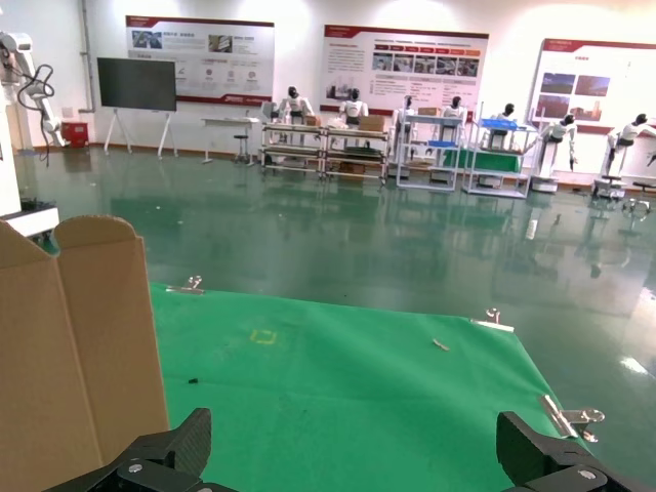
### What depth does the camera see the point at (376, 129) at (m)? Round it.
Maybe 5.4 m.

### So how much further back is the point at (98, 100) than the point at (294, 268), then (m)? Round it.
It's 2.9 m deeper.

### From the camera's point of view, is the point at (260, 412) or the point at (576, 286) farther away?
The point at (576, 286) is the more distant one.

